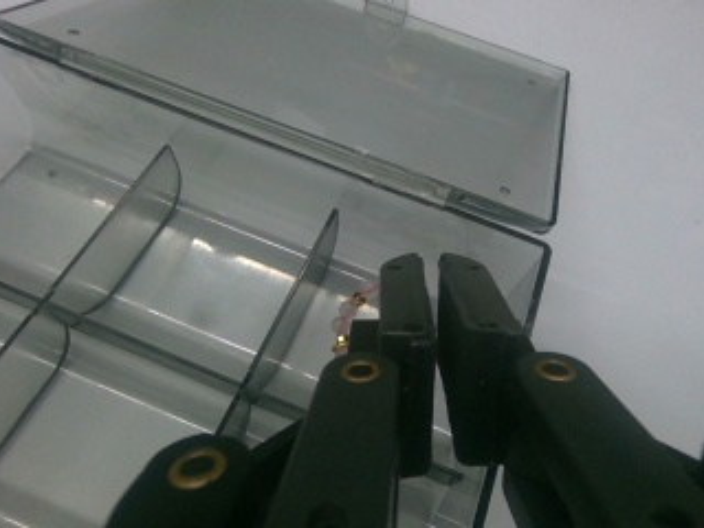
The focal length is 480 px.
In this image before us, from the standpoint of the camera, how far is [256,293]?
0.16 m

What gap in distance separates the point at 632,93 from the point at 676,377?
0.14 metres

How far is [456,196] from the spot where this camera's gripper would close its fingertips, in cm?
3.6

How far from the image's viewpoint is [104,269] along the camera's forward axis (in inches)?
5.82

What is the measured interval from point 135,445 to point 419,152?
139 mm

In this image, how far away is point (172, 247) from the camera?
0.546 feet

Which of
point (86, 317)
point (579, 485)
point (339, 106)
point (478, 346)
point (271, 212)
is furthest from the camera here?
point (339, 106)

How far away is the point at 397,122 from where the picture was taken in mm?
196

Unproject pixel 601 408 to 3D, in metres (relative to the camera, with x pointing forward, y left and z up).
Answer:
(0.058, -0.031, -0.018)

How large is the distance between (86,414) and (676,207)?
0.23m

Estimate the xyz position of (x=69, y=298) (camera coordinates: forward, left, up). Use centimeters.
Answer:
(13.7, 7.9, -0.9)

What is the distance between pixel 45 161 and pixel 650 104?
0.26 metres

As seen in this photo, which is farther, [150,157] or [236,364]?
[150,157]

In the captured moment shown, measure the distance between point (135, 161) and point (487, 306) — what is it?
147 millimetres

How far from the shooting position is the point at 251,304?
6.27 inches

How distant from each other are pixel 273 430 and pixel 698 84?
0.25 m

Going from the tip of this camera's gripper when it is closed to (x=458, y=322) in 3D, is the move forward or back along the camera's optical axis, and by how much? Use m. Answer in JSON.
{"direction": "back", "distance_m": 0.034}

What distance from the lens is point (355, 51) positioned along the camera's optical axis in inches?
8.40

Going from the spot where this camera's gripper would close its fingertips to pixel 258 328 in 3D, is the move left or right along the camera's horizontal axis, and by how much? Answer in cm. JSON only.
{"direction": "left", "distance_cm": 4.5}

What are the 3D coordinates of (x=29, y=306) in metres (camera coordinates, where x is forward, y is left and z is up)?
(0.152, 0.099, -0.013)

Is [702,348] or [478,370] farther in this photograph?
[702,348]

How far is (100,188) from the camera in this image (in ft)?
0.57

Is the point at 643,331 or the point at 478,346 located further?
the point at 643,331

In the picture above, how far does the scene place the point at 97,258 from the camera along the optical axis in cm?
14.3

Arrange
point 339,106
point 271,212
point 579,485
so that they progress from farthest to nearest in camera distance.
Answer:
point 339,106, point 271,212, point 579,485

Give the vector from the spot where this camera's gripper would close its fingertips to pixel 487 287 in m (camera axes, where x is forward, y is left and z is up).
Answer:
(-0.024, -0.010, 0.002)

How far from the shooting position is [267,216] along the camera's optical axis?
0.17 m
